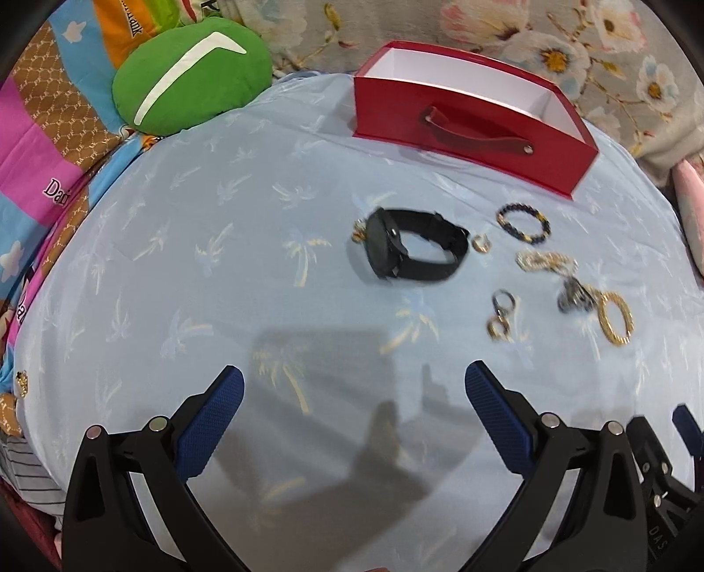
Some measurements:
Query: Let me know the depth of the open red box at (466, 128). (Unit: cm)
Result: roughly 26.5 cm
Query: Where along the depth axis is the point at (249, 342), counting from the camera? (Unit: cm)
Result: roughly 17.7 cm
Query: The open red box at (466, 128) to the point at (373, 484), how far? (Unit: cm)
Result: roughly 35.7 cm
